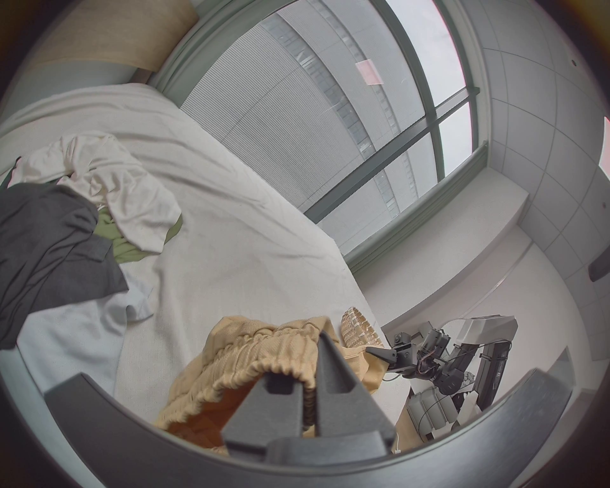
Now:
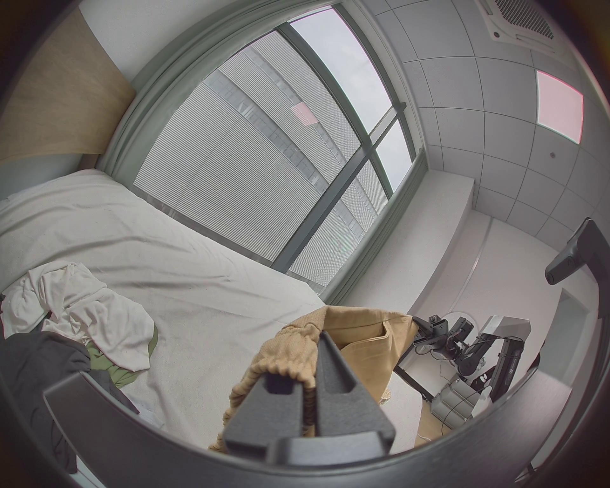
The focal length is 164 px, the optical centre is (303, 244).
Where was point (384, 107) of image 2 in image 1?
[457, 86]
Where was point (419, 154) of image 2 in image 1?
[482, 146]
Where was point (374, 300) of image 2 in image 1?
[394, 278]
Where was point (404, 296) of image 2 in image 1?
[425, 284]
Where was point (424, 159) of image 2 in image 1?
[485, 154]
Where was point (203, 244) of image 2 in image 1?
[243, 170]
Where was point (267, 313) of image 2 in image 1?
[293, 247]
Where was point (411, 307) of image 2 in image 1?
[424, 300]
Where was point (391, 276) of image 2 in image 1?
[417, 260]
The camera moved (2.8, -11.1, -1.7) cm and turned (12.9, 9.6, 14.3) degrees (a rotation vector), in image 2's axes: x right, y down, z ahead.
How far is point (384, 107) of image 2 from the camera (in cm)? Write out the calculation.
Match in image 1: (457, 86)
Lens distortion: too large to triangulate
Depth ≈ 153.5 cm
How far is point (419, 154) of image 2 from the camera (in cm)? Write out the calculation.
Match in image 1: (482, 146)
Lens distortion: too large to triangulate
Depth ≈ 195.5 cm
